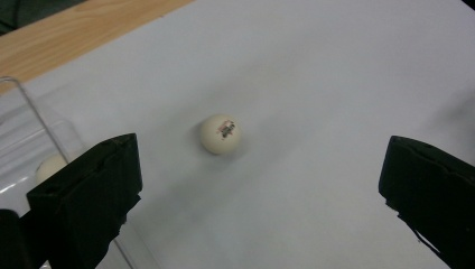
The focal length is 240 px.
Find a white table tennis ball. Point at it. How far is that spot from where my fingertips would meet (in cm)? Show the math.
Where the fingertips would meet: pixel (258, 150), depth ≈ 11.4 cm
White table tennis ball: pixel (220, 133), depth ≈ 22.4 cm
Ahead = object depth - fingertip depth = 22.4 - 11.4 = 11.0 cm
Right of the fingertips ≈ -2.6 cm
Down from the fingertips ≈ -0.8 cm
Distance = sqrt(ahead^2 + right^2 + down^2) = sqrt(11.0^2 + (-2.6)^2 + (-0.8)^2) = 11.3 cm
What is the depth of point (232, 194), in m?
0.243
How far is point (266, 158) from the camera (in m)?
0.260
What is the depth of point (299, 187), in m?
0.253
